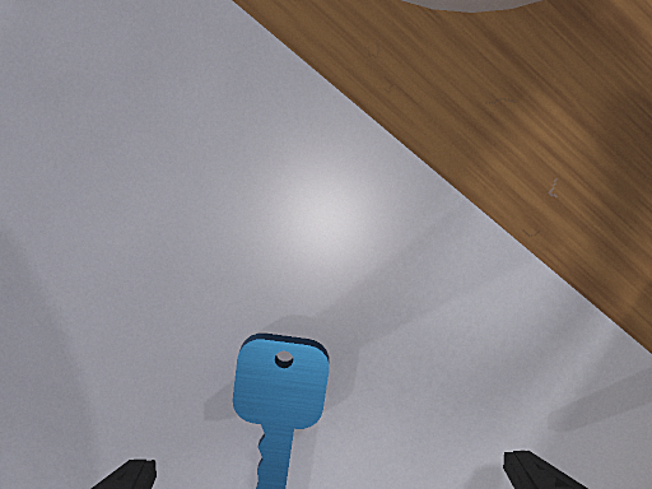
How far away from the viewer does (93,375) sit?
13.4 cm

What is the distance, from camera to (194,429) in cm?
13.7

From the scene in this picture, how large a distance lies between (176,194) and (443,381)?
0.07m

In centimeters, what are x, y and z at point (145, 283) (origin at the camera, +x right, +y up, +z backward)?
(-3.8, -0.8, -12.9)

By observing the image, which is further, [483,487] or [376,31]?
[483,487]

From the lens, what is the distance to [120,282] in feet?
0.42

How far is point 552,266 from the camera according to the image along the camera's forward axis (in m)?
0.13

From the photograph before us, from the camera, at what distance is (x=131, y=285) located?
0.425 feet

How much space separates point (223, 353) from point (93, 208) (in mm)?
41

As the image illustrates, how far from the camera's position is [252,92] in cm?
12.0

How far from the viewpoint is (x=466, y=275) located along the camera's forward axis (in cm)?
12.9

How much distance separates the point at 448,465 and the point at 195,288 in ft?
0.23

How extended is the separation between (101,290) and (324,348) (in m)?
0.05

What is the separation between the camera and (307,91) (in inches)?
4.72

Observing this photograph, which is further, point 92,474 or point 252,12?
point 92,474

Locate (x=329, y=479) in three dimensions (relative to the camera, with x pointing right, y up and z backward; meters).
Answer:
(0.001, -0.054, -0.140)
